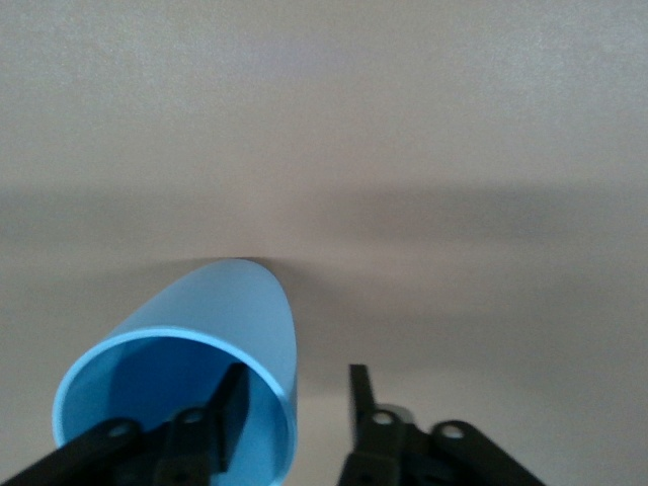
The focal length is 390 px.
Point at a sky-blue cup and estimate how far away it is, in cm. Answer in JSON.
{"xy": [158, 367], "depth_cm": 18.4}
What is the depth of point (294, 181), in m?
0.209
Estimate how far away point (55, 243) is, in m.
0.217
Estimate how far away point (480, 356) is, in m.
0.241
